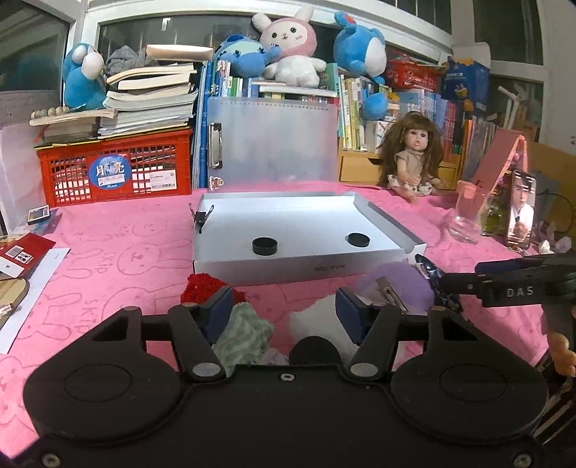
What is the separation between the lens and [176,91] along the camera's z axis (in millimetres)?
471

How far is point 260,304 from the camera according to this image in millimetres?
264

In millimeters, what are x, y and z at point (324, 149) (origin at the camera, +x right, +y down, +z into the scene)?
(94, -193, 648)

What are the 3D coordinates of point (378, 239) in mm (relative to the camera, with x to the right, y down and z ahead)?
(146, 20, 412)

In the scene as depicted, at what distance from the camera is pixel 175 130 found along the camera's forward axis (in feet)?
1.627

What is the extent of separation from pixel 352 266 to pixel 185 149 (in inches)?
16.59

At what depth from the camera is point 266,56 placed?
0.568 metres

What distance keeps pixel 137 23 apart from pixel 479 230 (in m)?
1.067

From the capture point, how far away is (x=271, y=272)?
0.288 m

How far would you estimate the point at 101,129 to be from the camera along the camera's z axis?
1.420 ft

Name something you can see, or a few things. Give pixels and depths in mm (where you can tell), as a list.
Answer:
- green striped cloth [245,338]
- pink worktop [108,245]: 336 mm
- shallow white box [310,268]: 298 mm

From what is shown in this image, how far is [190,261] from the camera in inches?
12.70

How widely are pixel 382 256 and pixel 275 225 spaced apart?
7.24 inches

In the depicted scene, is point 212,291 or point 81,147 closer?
point 212,291

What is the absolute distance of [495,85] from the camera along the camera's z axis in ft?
2.304

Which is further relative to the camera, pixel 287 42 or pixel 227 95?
pixel 287 42

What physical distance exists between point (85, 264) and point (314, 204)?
407 millimetres

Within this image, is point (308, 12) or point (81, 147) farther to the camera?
point (308, 12)
